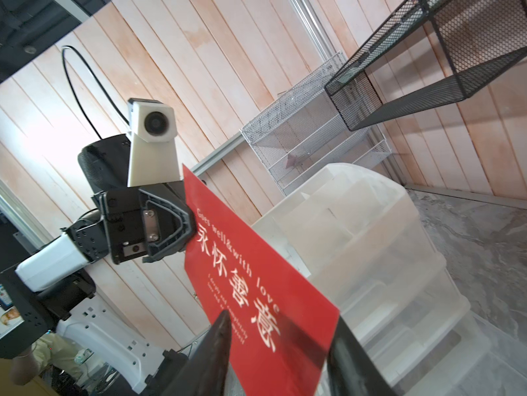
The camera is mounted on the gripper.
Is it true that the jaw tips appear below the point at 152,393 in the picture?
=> No
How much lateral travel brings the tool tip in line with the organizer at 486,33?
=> Right: 0.286 meters
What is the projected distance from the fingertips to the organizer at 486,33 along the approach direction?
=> 0.309 meters
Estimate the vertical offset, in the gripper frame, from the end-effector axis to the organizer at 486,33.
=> Up: 0.138 meters
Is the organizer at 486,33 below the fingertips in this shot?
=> No
